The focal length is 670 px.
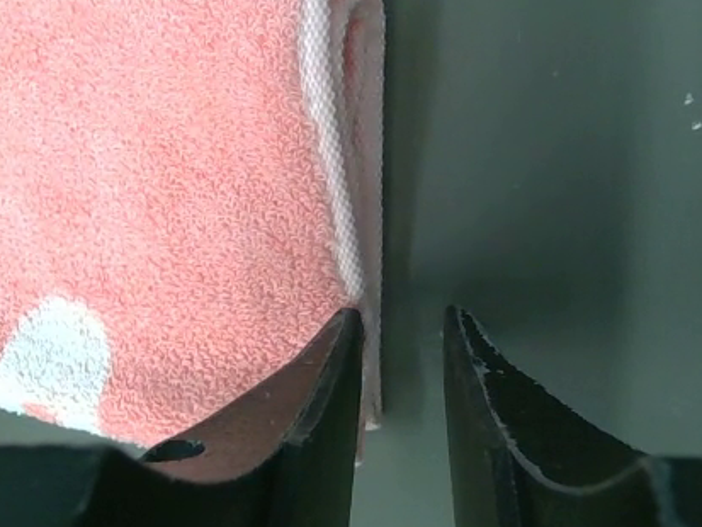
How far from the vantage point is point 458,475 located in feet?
0.377

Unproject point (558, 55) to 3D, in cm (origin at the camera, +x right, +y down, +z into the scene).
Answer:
(4.1, -4.2, 12.8)

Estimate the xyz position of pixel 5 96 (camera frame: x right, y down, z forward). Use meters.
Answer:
(-0.083, -0.041, 0.168)

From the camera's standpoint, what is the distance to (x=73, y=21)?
153mm

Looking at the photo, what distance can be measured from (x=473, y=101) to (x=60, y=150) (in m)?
0.099

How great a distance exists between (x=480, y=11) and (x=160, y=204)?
3.29 inches

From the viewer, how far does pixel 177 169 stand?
154 millimetres

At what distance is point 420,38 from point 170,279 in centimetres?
7.9

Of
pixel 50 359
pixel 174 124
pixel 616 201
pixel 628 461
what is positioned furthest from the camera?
pixel 50 359

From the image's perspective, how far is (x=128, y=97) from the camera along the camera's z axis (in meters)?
0.154

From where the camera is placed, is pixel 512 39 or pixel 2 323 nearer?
pixel 512 39

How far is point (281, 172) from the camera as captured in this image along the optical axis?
14.3 centimetres

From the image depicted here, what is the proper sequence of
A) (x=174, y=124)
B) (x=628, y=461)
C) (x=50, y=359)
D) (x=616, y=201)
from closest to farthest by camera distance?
(x=628, y=461), (x=616, y=201), (x=174, y=124), (x=50, y=359)

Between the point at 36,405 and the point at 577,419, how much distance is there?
0.145 metres

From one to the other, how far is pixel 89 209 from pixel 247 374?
5.5cm

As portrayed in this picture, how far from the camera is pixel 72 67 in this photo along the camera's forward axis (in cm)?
15.8

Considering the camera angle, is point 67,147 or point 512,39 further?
point 67,147

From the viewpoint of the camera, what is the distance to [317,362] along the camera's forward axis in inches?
4.27

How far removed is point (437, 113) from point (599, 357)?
63mm

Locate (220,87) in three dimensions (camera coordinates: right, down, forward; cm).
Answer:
(-2.7, -3.7, 14.3)

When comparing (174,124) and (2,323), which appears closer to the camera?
(174,124)

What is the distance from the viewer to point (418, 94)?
0.468ft

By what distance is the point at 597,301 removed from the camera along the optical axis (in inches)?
5.31
